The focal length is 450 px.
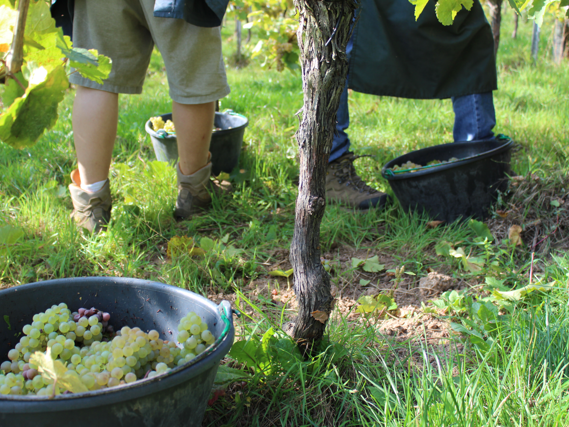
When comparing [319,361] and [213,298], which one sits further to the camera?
[213,298]

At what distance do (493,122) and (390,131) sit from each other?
95 cm

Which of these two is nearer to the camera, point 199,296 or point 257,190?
point 199,296

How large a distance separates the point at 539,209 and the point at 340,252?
89 centimetres

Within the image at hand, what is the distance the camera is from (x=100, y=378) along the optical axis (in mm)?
796

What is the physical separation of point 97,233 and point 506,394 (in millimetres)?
1637

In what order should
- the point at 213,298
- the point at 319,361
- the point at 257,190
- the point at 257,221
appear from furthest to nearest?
the point at 257,190
the point at 257,221
the point at 213,298
the point at 319,361

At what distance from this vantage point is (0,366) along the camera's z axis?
0.99 meters

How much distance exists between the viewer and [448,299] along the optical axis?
151 cm

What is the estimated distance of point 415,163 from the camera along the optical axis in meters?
2.35

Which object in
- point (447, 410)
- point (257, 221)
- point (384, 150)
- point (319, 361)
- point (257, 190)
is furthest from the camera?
point (384, 150)

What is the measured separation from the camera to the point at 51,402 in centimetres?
68

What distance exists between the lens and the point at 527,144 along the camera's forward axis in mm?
2894

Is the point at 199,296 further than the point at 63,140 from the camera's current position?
No

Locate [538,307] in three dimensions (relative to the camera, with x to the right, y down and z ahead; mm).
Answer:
(708, 260, 1274)

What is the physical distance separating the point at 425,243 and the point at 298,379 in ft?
3.34

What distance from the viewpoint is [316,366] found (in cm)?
113

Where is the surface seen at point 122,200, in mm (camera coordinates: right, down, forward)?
(-825, -68, 2268)

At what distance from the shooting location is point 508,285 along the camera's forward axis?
5.38 feet

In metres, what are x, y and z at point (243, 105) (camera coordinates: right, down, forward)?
(-0.34, -0.91, 3.77)

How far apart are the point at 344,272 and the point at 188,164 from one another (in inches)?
35.4

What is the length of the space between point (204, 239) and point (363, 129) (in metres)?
1.83

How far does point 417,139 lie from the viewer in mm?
3070
